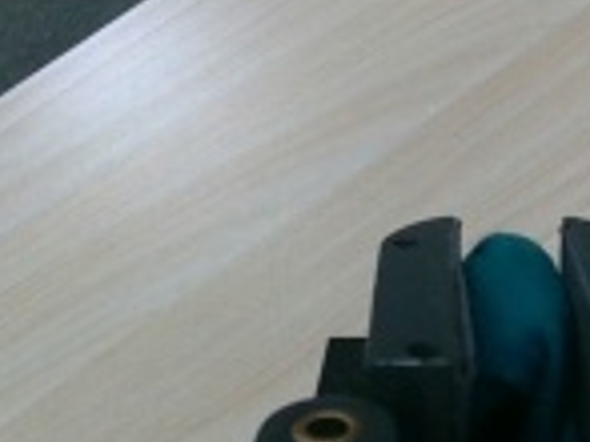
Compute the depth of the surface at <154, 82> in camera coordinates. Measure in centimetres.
31.8
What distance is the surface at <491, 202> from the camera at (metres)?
0.250
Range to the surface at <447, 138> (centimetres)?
26.6
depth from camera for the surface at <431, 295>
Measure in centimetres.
9.1
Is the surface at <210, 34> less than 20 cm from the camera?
no
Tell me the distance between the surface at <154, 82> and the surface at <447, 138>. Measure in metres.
0.111
